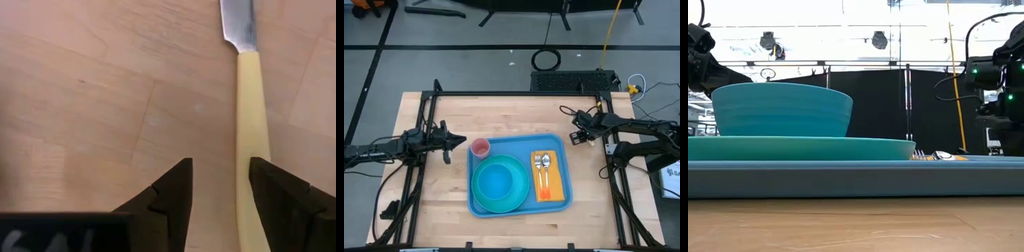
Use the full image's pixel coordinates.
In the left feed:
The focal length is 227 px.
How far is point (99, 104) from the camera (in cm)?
12.4
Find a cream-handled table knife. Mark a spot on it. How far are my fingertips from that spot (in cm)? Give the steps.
Where the fingertips would meet: at (221, 165), depth ≈ 10.9 cm
Cream-handled table knife: at (251, 105), depth ≈ 12.3 cm
Forward = object depth − fingertip depth = 12.3 − 10.9 = 1.4 cm
Right of the fingertips ≈ 1.8 cm
Down from the fingertips ≈ -3.0 cm
Total distance = √(forward² + right² + down²) = √(1.4² + 1.8² + (-3.0)²) = 3.8 cm
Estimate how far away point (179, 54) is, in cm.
12.3
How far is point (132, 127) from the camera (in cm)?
12.8
